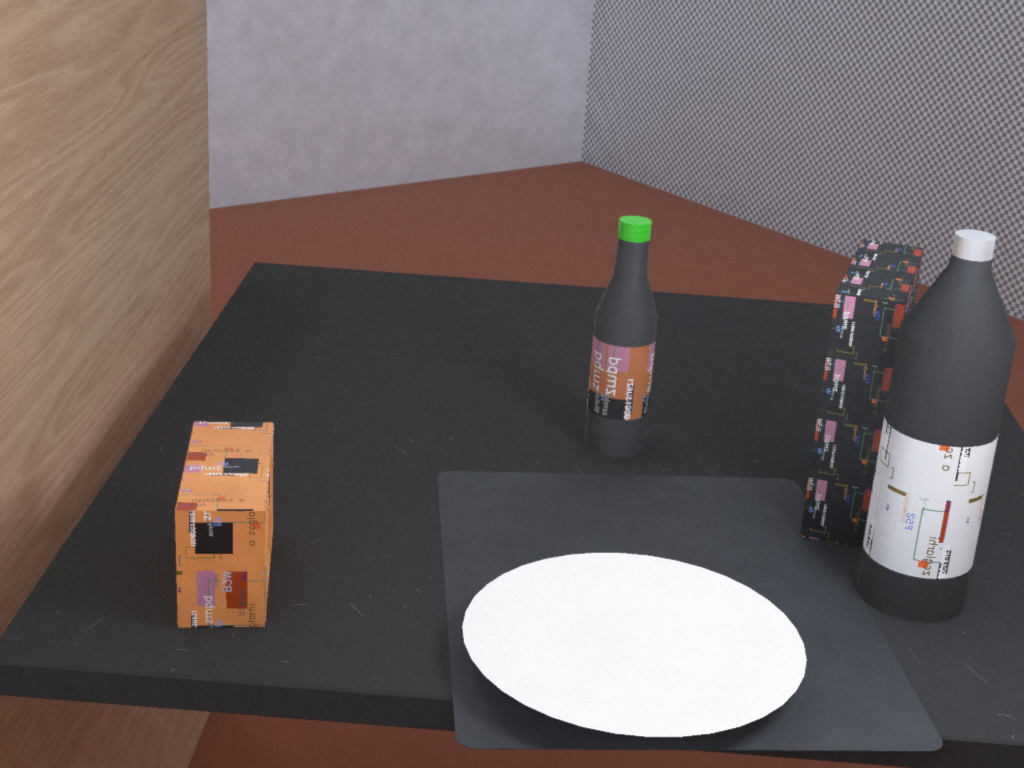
Which one is more in the foreground, the box at (225, 526) or the spot at pixel (269, 211)?
A. the box at (225, 526)
B. the spot at pixel (269, 211)
Answer:
A.
What distance is the spot at pixel (384, 525) from the camera at?
A. 5.2 m
B. 0.7 m
C. 2.6 m
D. 1.3 m
Answer:
D.
What's the distance from my viewpoint to the bottle at (938, 440)?
A. 3.2 m
B. 1.2 m
C. 1.9 m
Answer:
B.
Could you check if the spot at pixel (282, 529) is closer to the camera than 0.7 m?
A. Yes
B. No
Answer:
B.
closer to camera: the spot at pixel (621, 341) or the spot at pixel (730, 588)?
A. the spot at pixel (730, 588)
B. the spot at pixel (621, 341)
Answer:
A.
i need the depth for the spot at pixel (977, 509)
A. 1.9 m
B. 1.2 m
Answer:
B.
Guess how far the plate at (634, 644) is from the lens.
A. 2.1 m
B. 1.2 m
Answer:
B.
Using depth, how far is the box at (225, 526) from the plate at (634, 644)? Round it.
Answer:
0.3 m.
